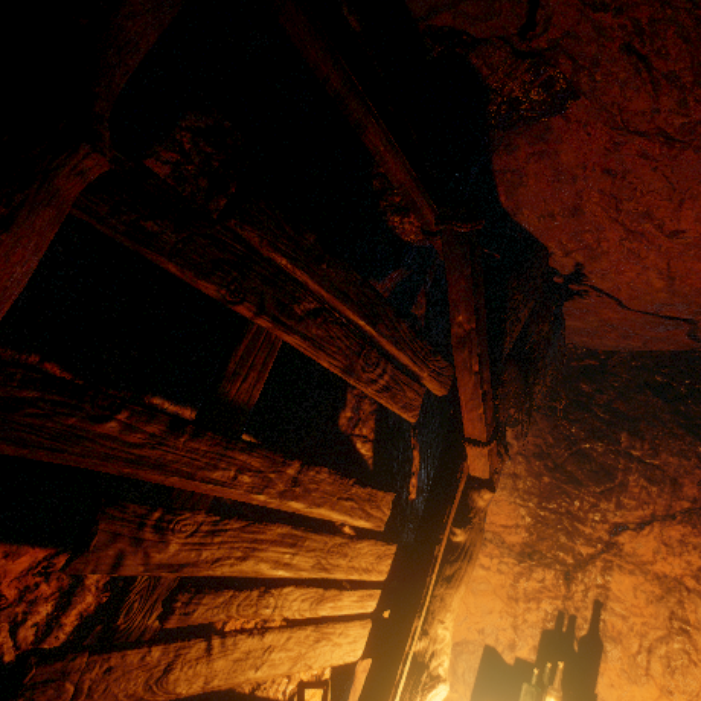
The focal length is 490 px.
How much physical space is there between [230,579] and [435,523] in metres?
1.37

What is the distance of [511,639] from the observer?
4.60m

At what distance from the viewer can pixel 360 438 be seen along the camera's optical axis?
10.8 ft

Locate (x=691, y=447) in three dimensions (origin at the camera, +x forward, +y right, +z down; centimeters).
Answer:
(432, 324, 92)

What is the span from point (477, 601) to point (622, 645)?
1333mm

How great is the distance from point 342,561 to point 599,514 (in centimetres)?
314

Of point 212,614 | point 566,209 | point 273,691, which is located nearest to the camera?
point 212,614

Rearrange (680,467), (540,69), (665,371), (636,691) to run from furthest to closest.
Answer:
(665,371) > (680,467) > (636,691) > (540,69)

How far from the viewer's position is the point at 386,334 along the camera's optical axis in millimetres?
2783

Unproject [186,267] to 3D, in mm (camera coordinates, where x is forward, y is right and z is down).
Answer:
(1791, -567, -291)

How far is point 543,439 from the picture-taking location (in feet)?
16.7

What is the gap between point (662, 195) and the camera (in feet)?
9.18

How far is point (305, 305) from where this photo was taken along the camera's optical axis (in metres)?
2.26

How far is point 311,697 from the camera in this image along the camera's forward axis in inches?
114

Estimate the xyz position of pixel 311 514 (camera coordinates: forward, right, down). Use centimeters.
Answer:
(252, -19, 84)

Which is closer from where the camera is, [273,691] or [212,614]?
[212,614]

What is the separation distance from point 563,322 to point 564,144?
149 centimetres

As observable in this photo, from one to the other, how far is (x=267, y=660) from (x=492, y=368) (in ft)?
7.61

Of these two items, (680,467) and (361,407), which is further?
(680,467)

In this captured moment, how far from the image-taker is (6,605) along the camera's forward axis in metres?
2.16

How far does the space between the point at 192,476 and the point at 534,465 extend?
410cm

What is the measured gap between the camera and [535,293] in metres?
3.76

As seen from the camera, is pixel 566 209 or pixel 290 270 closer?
pixel 290 270
